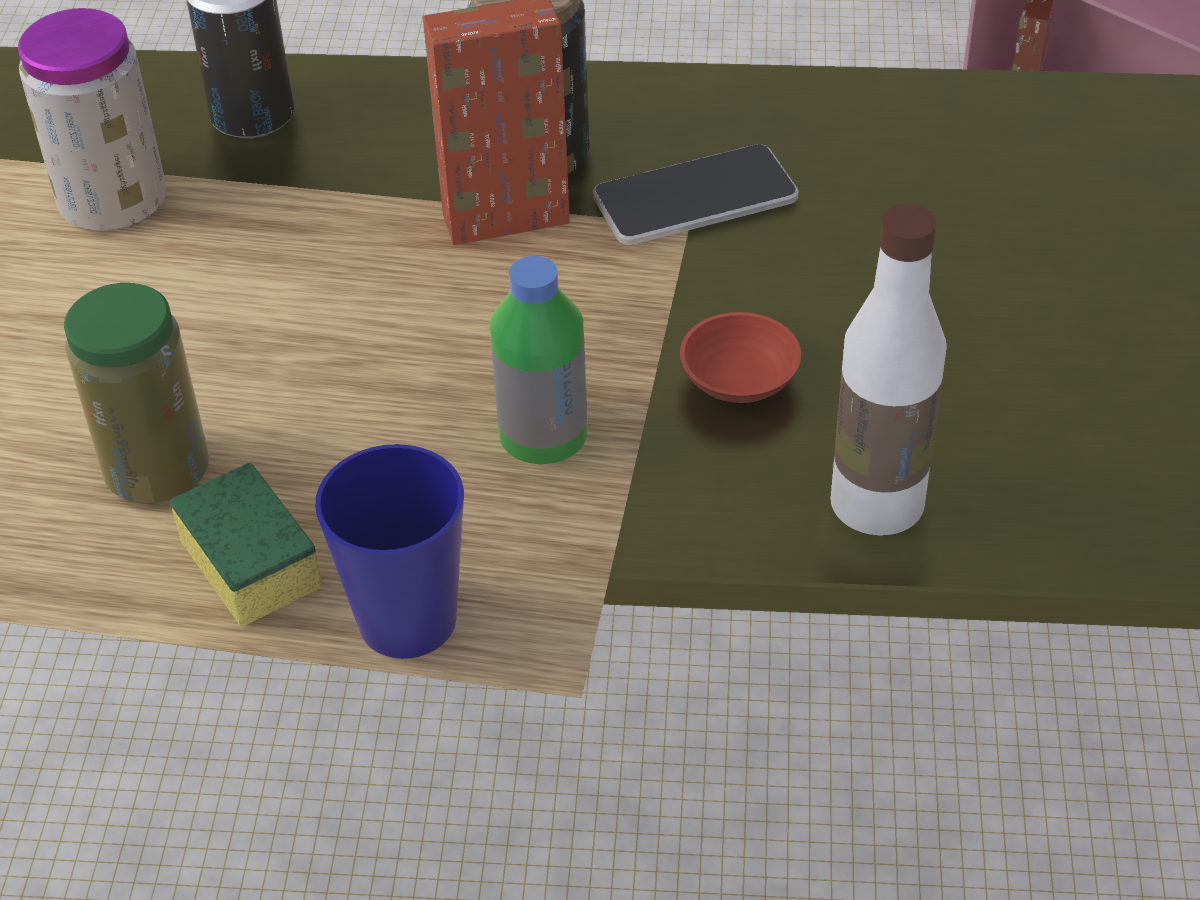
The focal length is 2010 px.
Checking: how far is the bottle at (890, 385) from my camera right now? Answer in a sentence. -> The bottle at (890, 385) has a depth from the camera of 3.8 feet.
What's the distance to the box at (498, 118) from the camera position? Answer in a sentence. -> As far as I can tell, the box at (498, 118) is 4.6 feet from the camera.
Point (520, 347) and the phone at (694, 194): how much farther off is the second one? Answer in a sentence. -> The depth of the phone at (694, 194) exceeds that of point (520, 347) by 0.8 feet.
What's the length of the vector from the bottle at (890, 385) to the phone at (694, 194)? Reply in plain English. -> Straight-line distance, the bottle at (890, 385) to the phone at (694, 194): 1.2 feet.
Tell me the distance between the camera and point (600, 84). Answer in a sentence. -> Point (600, 84) appears at a camera distance of 5.3 feet.
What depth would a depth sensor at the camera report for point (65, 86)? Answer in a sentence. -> From where the picture was taken, point (65, 86) is about 4.6 feet away.
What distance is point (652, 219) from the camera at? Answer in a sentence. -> The camera is separated from point (652, 219) by 4.8 feet.
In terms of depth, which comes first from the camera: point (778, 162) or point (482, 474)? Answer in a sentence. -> Of point (778, 162) and point (482, 474), the lower depth value goes to point (482, 474).
